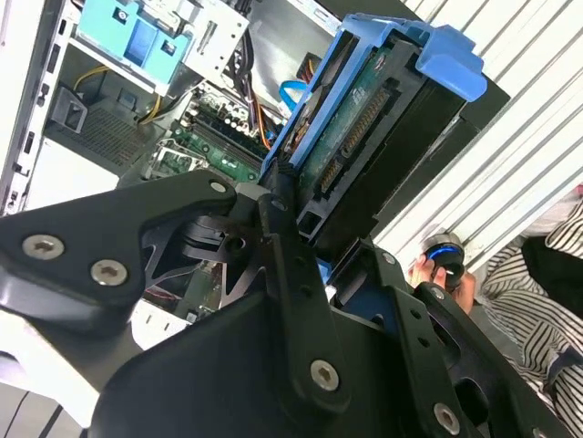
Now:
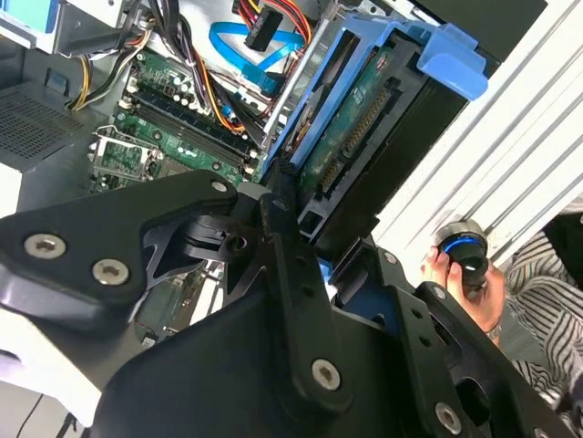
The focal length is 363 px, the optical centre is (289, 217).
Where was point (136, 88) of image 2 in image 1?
[196, 112]
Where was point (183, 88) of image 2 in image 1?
[233, 114]
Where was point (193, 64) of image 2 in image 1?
[251, 101]
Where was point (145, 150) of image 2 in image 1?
[194, 159]
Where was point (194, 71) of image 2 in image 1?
[251, 106]
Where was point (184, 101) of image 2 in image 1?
[233, 124]
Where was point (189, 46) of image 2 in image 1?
[250, 87]
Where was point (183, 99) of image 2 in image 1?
[232, 123]
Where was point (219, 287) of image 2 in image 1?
hidden
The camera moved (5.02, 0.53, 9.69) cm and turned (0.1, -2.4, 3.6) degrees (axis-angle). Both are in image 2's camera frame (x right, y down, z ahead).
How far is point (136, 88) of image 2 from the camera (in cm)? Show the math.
Same point in image 1: (196, 112)
Lens distortion: small
Without the rotation = (196, 112) rotated by (-0.1, 2.4, -3.6) degrees = (206, 119)
Parallax in x = 206 - 136 = 70 px
Pixels from centre = 206 - 289 = -83 px
Depth = (focal length · move right - pixels from centre · move ahead) / parallax = (363 · 5.02 - (-83) · 9.69) / 70 = (1822.26 - (-804.27)) / 70 = 2626.53 / 70 = 37.5 cm
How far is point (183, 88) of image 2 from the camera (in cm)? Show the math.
Same point in image 1: (233, 114)
Lens distortion: small
Without the rotation = (233, 114) rotated by (-0.1, 2.4, -3.6) degrees = (242, 119)
Parallax in x = 242 - 183 = 59 px
Pixels from centre = 242 - 289 = -47 px
Depth = (focal length · move right - pixels from centre · move ahead) / parallax = (363 · 5.02 - (-47) · 9.69) / 59 = (1822.26 - (-455.43)) / 59 = 2277.69 / 59 = 38.6 cm
